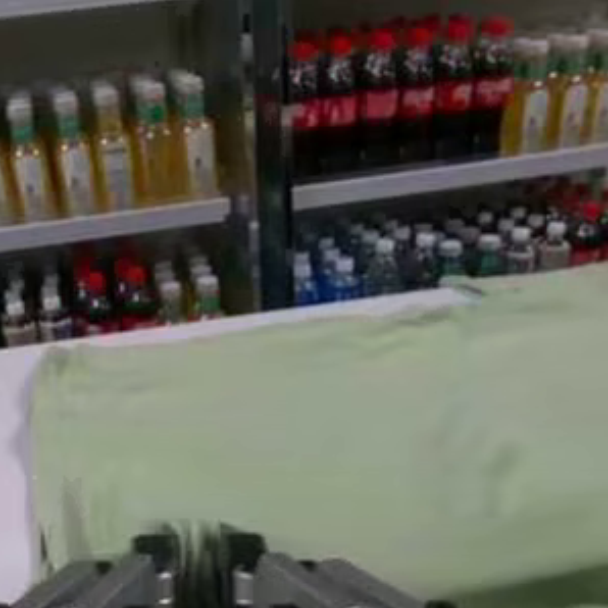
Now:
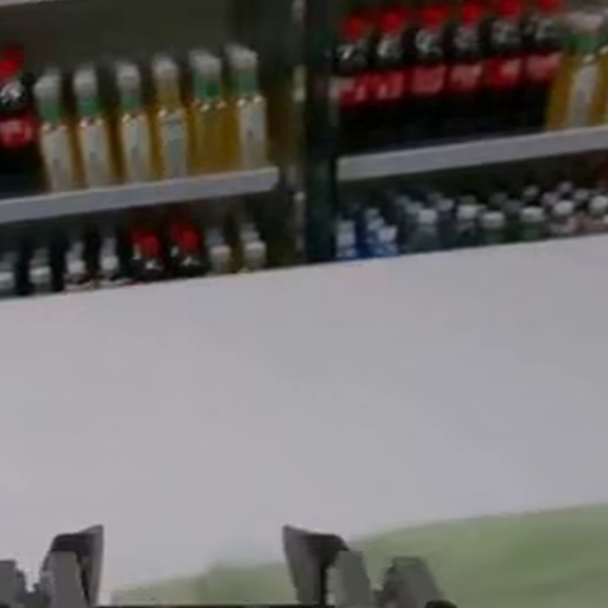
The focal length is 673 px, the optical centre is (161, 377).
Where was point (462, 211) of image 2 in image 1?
[419, 239]
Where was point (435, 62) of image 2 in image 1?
[387, 86]
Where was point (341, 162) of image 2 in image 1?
[295, 190]
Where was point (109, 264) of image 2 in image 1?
[51, 303]
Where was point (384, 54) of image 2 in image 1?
[335, 77]
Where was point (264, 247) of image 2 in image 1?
[216, 282]
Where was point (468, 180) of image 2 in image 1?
[423, 207]
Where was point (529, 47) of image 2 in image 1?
[480, 72]
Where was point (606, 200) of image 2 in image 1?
[561, 226]
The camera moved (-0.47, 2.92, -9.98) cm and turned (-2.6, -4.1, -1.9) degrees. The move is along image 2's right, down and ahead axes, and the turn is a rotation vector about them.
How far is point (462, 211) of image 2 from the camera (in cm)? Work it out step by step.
Same point in image 1: (419, 239)
Lens distortion: small
With the camera's turn undone = (419, 239) rotated by (2.6, 4.1, 1.9) degrees = (484, 212)
Parallax in x = 484 - 462 = 22 px
Pixels from centre = 484 - 161 = 323 px
Depth = (focal length · move right - pixels from centre · move ahead) / parallax = (673 · (-0.47) - 323 · (-9.98)) / 22 = (-316.31 - (-3223.54)) / 22 = 2907.23 / 22 = 132.1 cm
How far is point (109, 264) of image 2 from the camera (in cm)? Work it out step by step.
Same point in image 1: (51, 303)
Lens distortion: small
With the camera's turn undone = (51, 303) rotated by (2.6, 4.1, 1.9) degrees = (102, 270)
Parallax in x = 102 - 109 = -7 px, too small to triangulate
Estimated depth ≈ 133.8 cm
